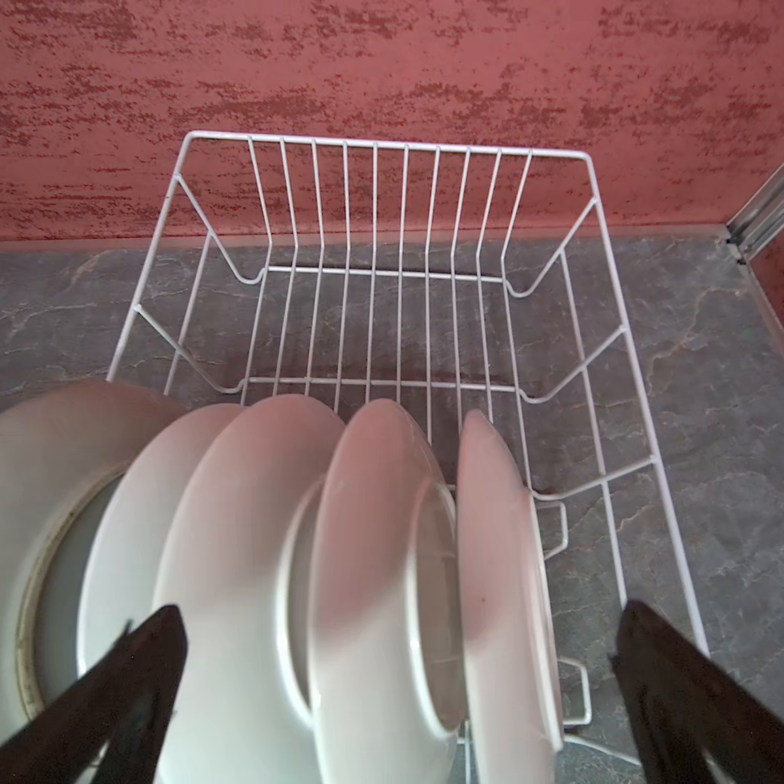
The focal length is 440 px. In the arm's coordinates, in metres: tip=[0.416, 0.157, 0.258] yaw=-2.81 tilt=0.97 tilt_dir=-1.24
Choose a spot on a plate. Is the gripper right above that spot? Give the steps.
Plate: at (387, 665)
Going straight down, the gripper lands at: (397, 640)
Offset right in the picture ≈ -0.004 m
Offset up in the picture ≈ -0.008 m
Picture right, in the arm's axes = (cos(yaw), sin(yaw)) = (cos(-2.81), sin(-2.81)) = (-0.946, -0.326)
Picture up, in the arm's axes = (-sin(yaw), cos(yaw)) = (0.326, -0.946)
Move = offset right × picture right + offset up × picture up = -0.004 × (-0.946, -0.326) + (-0.008) × (0.326, -0.946) = (0.001, 0.009) m
Target = tip + move = (0.416, 0.157) + (0.001, 0.009) = (0.417, 0.166) m
Distance to move = √(0.001² + 0.009²) = 0.009 m
Lined up (within 0.02 m)? 0.009 < 0.02, so yes
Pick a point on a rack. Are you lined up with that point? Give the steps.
Rack: at (439, 268)
Going straight down, the gripper lands at: (397, 640)
Offset right in the picture ≈ 0.039 m
Offset up in the picture ≈ 0.314 m
Picture right, in the arm's axes = (cos(yaw), sin(yaw)) = (cos(-2.81), sin(-2.81)) = (-0.946, -0.326)
Picture up, in the arm's axes = (-sin(yaw), cos(yaw)) = (0.326, -0.946)
Move = offset right × picture right + offset up × picture up = 0.039 × (-0.946, -0.326) + 0.314 × (0.326, -0.946) = (0.065, -0.310) m
Target = tip + move = (0.416, 0.157) + (0.065, -0.310) = (0.481, -0.153) m
Distance to move = √(0.065² + (-0.310)²) = 0.317 m
Lined up (within 0.02 m)? 0.317 ≥ 0.02, so no
